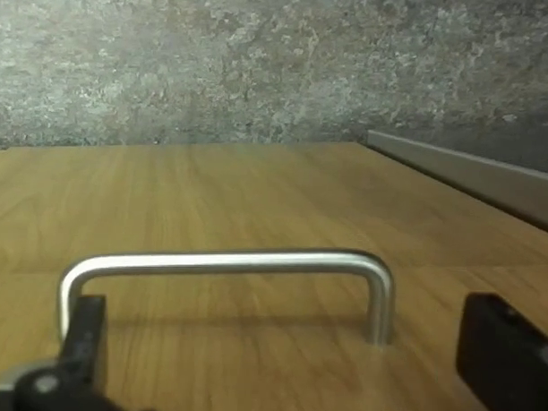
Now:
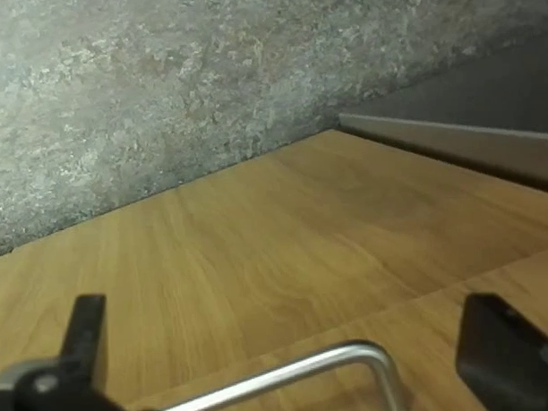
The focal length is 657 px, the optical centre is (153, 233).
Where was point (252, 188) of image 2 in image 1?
[264, 164]
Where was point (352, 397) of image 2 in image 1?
[332, 320]
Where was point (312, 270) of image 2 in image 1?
[308, 236]
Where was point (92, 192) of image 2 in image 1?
[104, 124]
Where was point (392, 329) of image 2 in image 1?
hidden
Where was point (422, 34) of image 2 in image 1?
[471, 86]
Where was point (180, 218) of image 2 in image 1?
[185, 166]
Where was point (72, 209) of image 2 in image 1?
[78, 133]
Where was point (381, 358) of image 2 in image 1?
[380, 273]
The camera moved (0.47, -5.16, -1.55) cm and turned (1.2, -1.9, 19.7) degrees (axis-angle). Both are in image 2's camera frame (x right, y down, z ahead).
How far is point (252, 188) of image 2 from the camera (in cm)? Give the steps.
Same point in image 1: (264, 164)
Lens distortion: small
Without the rotation = (264, 164) rotated by (-1.2, 1.9, -19.7) degrees = (258, 140)
Parallax in y = 140 - 188 = -48 px
Pixels from centre = 140 - 233 = -93 px
Depth = (focal length · move down - pixels from centre · move ahead) / parallax = (657 · (-5.16) - (-93) · (-1.55)) / (-48) = (-3390.12 - 144.15) / (-48) = -3534.27 / (-48) = 73.6 cm
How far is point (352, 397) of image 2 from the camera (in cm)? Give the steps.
Same point in image 1: (332, 320)
Lens distortion: small
Without the rotation = (332, 320) rotated by (-1.2, 1.9, -19.7) degrees = (377, 265)
Parallax in y = 265 - 397 = -132 px
Pixels from centre = 265 - 233 = 32 px
Depth = (focal length · move down - pixels from centre · move ahead) / parallax = (657 · (-5.16) - 32 · (-1.55)) / (-132) = (-3390.12 - (-49.6)) / (-132) = -3340.52 / (-132) = 25.3 cm
